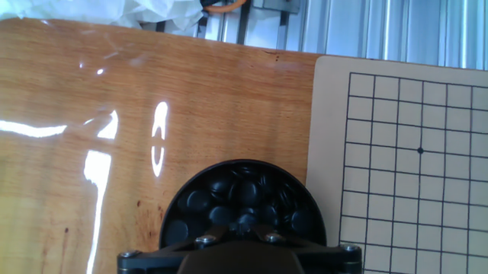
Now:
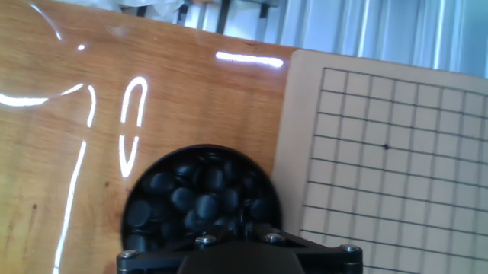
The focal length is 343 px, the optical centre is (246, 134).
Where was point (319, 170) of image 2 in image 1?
[354, 178]
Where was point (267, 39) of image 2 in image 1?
[289, 47]
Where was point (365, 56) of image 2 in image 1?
[391, 59]
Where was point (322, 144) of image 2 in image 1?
[355, 151]
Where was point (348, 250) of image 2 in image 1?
on the gripper
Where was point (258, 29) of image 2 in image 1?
[279, 37]
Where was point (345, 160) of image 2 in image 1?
[379, 167]
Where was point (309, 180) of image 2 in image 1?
[344, 188]
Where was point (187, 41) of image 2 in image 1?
[209, 54]
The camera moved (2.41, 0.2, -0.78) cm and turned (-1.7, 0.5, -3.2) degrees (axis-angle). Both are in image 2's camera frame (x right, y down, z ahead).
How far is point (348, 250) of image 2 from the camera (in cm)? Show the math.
Match in image 1: it moves with the camera, so can't triangulate
Depth ≈ 12.1 cm
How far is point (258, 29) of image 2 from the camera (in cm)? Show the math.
Match in image 1: (279, 37)
Lens distortion: small
Without the rotation = (279, 37) rotated by (1.7, -0.5, 3.2) degrees = (282, 28)
Shift in x = 282 − 258 = 24 px
Pixels from centre = 282 − 246 = 36 px
Depth = (focal length × move right − pixels from centre × move ahead) ÷ shift = (343 × 2.41 − 36 × (-0.78)) ÷ 24 = (826.63 − (-28.08)) ÷ 24 = 854.71 ÷ 24 = 35.6 cm
